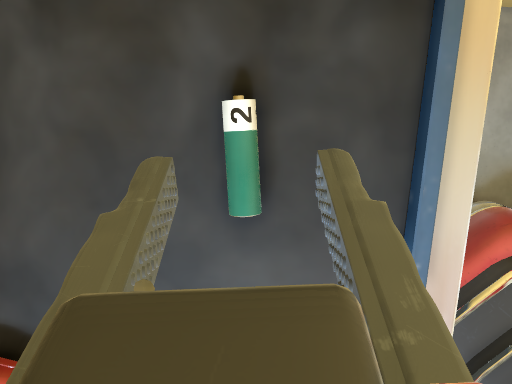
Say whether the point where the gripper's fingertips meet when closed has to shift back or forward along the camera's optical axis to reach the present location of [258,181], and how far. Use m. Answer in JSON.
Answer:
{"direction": "forward", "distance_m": 0.037}

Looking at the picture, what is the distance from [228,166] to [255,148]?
0.53 inches

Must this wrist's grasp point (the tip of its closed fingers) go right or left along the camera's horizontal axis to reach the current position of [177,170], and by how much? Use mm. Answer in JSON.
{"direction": "left", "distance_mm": 31}

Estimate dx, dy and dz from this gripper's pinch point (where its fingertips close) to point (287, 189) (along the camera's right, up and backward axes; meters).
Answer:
(0.017, -0.005, -0.047)

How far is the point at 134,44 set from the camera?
20.8 centimetres

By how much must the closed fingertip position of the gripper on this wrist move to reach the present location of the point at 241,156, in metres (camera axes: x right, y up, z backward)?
(-0.003, 0.009, -0.031)

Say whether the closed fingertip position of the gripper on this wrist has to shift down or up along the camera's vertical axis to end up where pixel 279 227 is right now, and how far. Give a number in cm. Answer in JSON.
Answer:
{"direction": "down", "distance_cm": 2.2}

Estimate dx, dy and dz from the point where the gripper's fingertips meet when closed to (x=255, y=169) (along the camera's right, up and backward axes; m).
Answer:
(0.003, 0.004, -0.035)

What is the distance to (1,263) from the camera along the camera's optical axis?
221 mm

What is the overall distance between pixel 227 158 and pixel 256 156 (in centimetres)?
1.2

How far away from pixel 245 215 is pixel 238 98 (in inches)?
1.90

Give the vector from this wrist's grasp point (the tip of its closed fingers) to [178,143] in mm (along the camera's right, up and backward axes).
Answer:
(-30, 15, -45)

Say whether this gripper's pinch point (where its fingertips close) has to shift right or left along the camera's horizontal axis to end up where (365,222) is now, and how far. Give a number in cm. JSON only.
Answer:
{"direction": "right", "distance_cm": 3.0}

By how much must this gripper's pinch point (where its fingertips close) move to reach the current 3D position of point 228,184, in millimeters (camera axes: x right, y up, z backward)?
(-8, -3, -37)

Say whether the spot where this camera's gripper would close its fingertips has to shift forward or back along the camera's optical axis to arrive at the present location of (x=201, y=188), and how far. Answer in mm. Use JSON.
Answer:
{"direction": "forward", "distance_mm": 47}

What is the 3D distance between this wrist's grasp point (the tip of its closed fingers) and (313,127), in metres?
0.06

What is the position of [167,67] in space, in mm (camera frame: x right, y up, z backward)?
(-38, 53, -209)

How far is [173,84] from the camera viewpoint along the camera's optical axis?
210 millimetres

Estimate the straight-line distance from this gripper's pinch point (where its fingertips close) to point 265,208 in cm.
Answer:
5.1

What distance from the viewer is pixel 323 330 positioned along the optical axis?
44 mm
